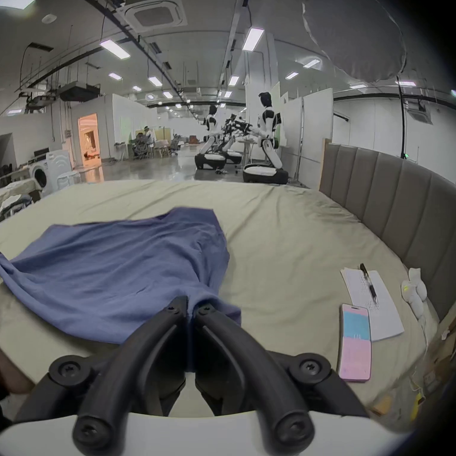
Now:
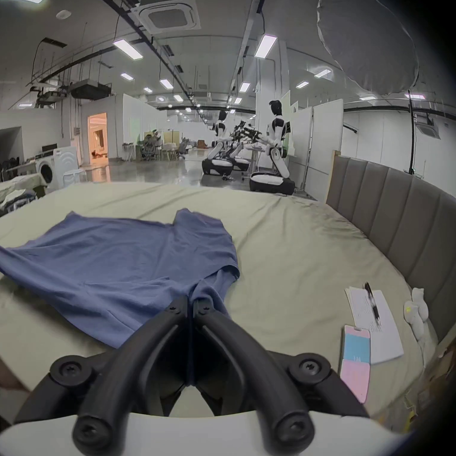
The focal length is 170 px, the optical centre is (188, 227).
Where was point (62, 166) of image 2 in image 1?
[56, 169]
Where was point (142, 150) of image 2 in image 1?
[134, 149]
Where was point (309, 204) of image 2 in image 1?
[302, 192]
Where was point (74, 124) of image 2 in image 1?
[65, 127]
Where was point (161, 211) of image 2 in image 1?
[155, 206]
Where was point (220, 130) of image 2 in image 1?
[211, 124]
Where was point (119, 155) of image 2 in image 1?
[112, 155]
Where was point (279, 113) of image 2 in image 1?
[269, 104]
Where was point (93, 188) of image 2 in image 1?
[87, 189]
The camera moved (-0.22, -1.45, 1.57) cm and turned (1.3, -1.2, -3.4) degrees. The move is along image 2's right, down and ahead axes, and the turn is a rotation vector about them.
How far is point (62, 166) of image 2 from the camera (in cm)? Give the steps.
Match in image 1: (56, 169)
Lens distortion: too large to triangulate
Depth by eye ≈ 217.7 cm
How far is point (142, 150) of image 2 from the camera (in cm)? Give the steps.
Match in image 1: (134, 149)
Lens distortion: too large to triangulate
Depth by eye ≈ 655.6 cm
